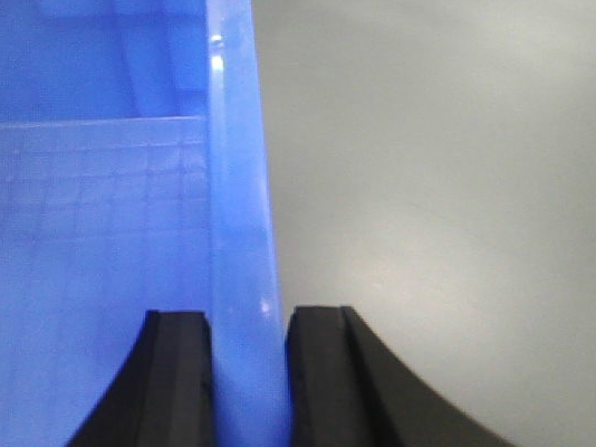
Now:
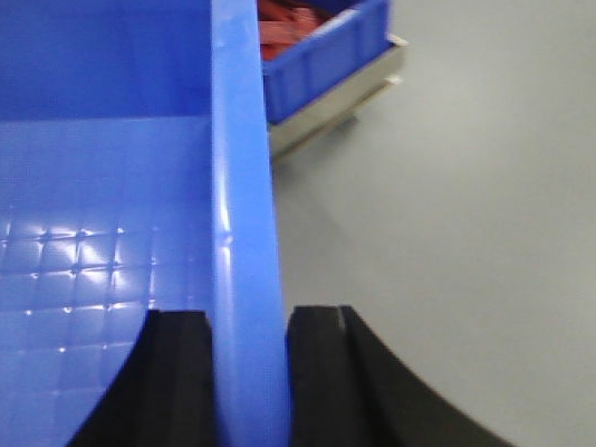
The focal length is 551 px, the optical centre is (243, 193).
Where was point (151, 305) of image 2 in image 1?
[149, 306]
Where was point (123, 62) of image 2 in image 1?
[117, 57]
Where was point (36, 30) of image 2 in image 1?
[28, 24]
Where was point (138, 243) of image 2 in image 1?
[133, 242]
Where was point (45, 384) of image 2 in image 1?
[36, 387]
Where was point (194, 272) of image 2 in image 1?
[189, 272]
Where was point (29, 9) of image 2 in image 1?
[21, 2]
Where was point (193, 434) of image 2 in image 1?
on the gripper
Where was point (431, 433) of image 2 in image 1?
on the gripper
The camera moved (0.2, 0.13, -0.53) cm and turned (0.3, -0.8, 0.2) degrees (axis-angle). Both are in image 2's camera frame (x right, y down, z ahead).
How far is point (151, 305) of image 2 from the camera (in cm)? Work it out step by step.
In image 1: (149, 306)
Lens distortion: small
With the camera's turn undone = (149, 306) rotated by (-0.3, 0.8, -0.2) degrees = (157, 309)
Disparity in x = 157 − 151 = 6 px, too small to triangulate
Estimated depth ≈ 29.1 cm
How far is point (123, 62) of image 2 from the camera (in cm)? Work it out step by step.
In image 1: (117, 57)
Lens distortion: small
With the camera's turn undone = (117, 57) rotated by (-0.3, 0.8, -0.2) degrees = (125, 61)
Disparity in x = 125 − 123 = 2 px, too small to triangulate
Estimated depth ≈ 30.9 cm
